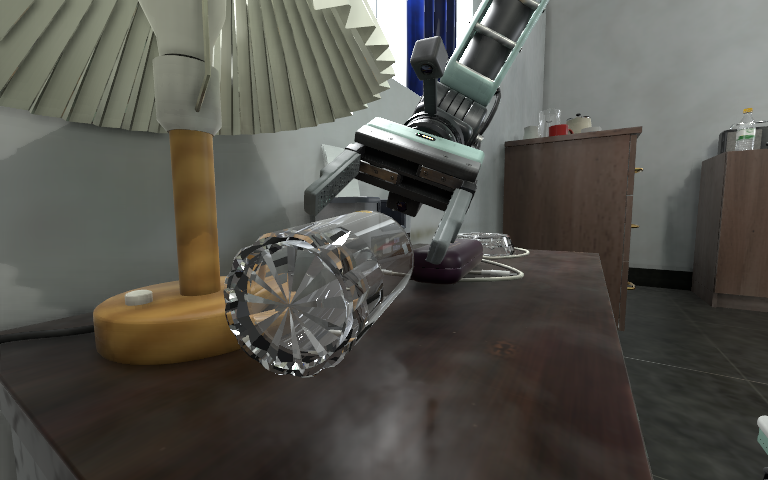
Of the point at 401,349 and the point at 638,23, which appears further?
the point at 638,23

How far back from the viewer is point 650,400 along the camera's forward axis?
34.63 inches

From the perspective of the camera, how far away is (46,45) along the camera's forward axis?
7.38 inches

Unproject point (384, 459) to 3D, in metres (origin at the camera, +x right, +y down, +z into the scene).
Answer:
(0.000, 0.064, 0.094)

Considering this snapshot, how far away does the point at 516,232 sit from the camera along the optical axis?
1352 millimetres

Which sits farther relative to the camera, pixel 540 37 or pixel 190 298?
pixel 540 37

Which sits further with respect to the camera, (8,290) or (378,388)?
(8,290)

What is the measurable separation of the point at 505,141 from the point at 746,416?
107.9 centimetres

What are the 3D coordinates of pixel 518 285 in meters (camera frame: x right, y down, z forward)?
(0.128, 0.043, 0.307)

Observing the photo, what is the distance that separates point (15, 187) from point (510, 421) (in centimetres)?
31.5

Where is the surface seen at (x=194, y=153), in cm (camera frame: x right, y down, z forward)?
(-10.8, -4.9, 18.3)

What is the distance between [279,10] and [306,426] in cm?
27.2

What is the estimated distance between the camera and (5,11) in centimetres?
16.0

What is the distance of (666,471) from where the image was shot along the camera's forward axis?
64.2cm

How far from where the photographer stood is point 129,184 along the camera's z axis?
0.262 meters

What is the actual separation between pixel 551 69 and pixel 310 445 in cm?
287.4

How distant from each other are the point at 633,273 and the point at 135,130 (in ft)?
8.892

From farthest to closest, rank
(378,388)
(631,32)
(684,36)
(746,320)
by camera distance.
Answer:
1. (631,32)
2. (684,36)
3. (746,320)
4. (378,388)

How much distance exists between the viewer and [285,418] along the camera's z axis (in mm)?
113

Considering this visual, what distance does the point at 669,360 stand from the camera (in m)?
1.109

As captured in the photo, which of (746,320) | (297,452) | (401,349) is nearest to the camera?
(297,452)

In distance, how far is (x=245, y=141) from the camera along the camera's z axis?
348mm

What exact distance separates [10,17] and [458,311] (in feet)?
0.976
